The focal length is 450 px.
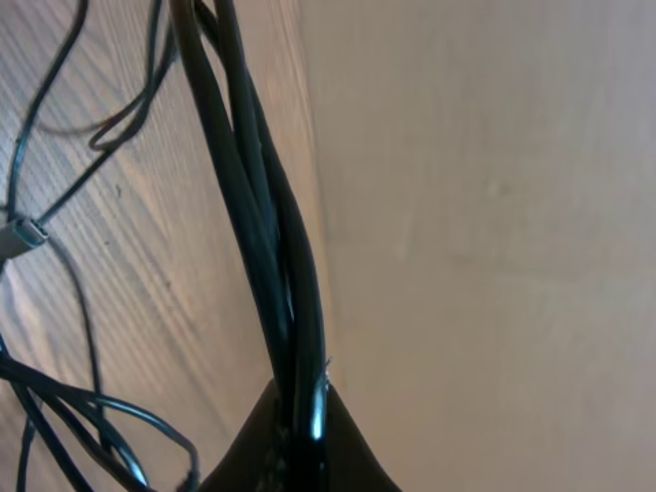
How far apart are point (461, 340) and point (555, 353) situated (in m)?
0.116

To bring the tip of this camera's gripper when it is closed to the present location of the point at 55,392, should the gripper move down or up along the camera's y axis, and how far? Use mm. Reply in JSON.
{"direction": "down", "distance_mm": 72}

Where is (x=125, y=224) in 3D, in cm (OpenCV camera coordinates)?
(-16.2, -1.7, 34.7)

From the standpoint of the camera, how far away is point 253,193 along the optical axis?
0.080 m

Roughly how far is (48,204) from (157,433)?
0.247 meters

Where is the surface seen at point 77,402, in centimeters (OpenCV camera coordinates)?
(-19.0, 11.9, 32.5)

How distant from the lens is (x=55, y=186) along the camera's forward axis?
293mm

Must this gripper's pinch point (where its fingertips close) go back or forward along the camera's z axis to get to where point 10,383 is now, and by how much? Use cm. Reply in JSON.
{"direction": "forward", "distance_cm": 19.4}

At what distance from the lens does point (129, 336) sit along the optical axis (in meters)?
0.370

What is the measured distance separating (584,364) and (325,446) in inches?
23.11

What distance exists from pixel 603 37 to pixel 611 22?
0.47 inches

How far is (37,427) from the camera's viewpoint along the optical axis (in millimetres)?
308

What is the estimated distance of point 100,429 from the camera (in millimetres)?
352

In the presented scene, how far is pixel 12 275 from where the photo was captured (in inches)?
11.00

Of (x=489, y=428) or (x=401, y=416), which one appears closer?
(x=489, y=428)

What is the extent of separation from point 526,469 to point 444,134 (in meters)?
0.530

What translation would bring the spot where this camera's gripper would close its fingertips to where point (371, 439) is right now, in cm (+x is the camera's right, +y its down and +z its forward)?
(8.6, 33.1, 74.4)

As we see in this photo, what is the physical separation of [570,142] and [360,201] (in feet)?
0.807

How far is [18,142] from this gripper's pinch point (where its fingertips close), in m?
0.276

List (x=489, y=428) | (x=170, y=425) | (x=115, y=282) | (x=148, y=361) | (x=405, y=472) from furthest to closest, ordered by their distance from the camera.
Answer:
(x=405, y=472), (x=489, y=428), (x=170, y=425), (x=148, y=361), (x=115, y=282)

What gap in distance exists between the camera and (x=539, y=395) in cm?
60.5

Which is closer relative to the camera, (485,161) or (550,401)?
(485,161)

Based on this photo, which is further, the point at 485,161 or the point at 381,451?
the point at 381,451

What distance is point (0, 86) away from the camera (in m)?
0.255

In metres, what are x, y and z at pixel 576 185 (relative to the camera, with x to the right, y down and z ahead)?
(0.248, -0.061, 0.455)

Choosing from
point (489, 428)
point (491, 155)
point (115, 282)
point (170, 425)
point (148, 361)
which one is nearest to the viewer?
point (115, 282)

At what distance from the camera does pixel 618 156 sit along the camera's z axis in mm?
425
